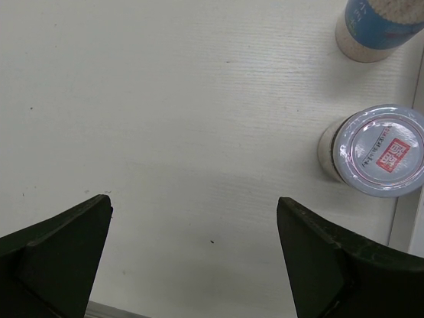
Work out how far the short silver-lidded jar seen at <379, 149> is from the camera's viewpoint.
197 millimetres
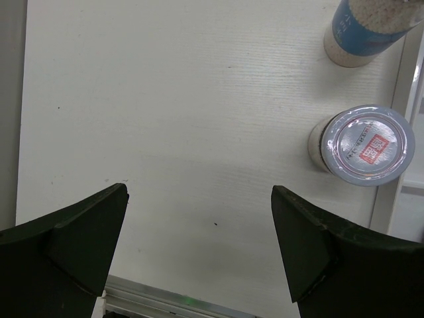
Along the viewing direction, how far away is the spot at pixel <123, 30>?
334 millimetres
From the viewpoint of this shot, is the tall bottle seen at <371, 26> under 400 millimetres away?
yes
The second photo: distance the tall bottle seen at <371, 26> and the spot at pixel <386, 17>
16 millimetres
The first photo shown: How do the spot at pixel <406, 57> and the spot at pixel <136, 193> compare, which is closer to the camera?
the spot at pixel <406, 57>
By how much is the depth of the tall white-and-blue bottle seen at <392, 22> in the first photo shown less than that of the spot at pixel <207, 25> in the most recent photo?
107 millimetres
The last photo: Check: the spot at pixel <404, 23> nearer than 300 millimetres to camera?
yes
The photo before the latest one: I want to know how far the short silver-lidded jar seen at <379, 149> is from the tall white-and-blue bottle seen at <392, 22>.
83 millimetres
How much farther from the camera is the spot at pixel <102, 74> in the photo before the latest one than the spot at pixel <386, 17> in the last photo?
173 millimetres
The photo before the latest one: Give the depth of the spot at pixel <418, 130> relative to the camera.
192 millimetres
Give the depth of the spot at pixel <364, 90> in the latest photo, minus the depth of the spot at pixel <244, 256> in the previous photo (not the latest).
-42 millimetres
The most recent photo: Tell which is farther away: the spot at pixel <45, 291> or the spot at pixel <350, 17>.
the spot at pixel <350, 17>
